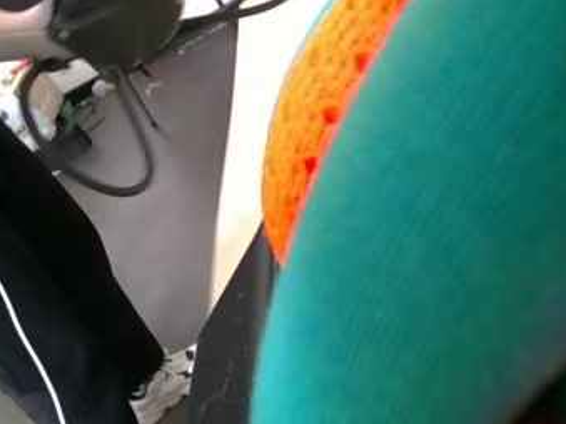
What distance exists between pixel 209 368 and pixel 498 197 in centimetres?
3.7

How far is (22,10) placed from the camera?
0.29 metres

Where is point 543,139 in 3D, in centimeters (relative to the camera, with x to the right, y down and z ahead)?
(1.9, -0.5, 4.7)

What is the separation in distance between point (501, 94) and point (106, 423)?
1.06m

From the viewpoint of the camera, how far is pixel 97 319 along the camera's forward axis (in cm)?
103.1

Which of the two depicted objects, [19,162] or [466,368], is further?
[19,162]

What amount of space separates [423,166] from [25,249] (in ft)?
3.15

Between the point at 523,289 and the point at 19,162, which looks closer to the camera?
the point at 523,289

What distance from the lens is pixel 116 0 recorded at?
29.6cm

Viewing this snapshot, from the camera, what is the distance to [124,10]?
0.30 meters

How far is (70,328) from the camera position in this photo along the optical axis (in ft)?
3.19

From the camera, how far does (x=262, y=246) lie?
74 millimetres

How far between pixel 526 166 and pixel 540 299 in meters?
0.01

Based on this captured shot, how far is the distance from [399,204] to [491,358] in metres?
0.01

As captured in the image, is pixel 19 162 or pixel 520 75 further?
pixel 19 162

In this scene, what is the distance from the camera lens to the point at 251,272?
73 mm

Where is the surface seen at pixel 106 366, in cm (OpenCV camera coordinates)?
(-26.4, 23.0, 101.5)

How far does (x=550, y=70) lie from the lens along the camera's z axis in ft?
0.15

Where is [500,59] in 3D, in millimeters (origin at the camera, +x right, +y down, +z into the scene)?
(15, -11, 46)

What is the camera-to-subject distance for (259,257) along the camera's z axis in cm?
7.3
